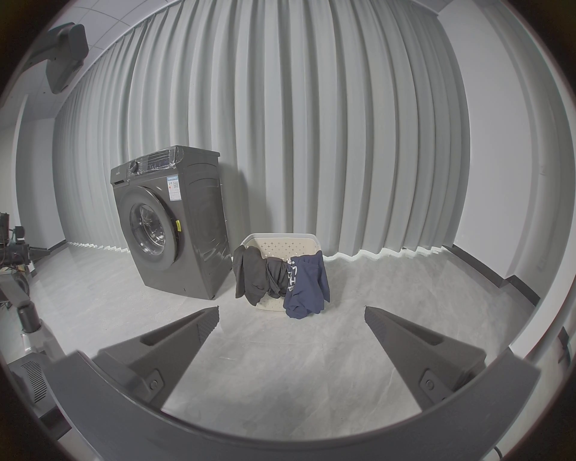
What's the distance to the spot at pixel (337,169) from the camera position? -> 102.5 cm
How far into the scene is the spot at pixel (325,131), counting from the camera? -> 97.3 cm
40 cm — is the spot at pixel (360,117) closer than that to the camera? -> No
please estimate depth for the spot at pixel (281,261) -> 64.5 cm
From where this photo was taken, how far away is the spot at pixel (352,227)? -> 117.8 cm
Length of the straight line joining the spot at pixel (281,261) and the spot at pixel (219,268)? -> 52.3 cm
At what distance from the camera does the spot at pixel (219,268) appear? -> 94.1 cm
